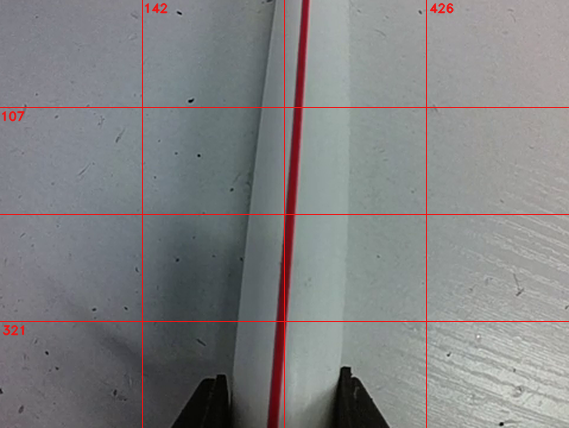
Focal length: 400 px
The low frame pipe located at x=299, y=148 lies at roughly 4.4 inches from the camera.
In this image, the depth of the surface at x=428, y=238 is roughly 4.3 inches.
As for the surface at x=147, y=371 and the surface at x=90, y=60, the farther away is the surface at x=90, y=60.
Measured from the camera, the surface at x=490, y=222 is 4.2 inches away.
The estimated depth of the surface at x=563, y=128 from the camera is 4.4 inches.
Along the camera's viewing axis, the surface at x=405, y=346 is 4.0 inches out.
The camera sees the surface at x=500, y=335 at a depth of 3.8 inches.
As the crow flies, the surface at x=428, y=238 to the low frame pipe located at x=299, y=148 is 1.7 inches.
